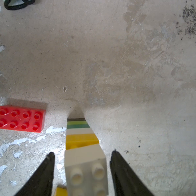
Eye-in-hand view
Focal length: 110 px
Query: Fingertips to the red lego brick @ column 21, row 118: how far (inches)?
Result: 4.8 in
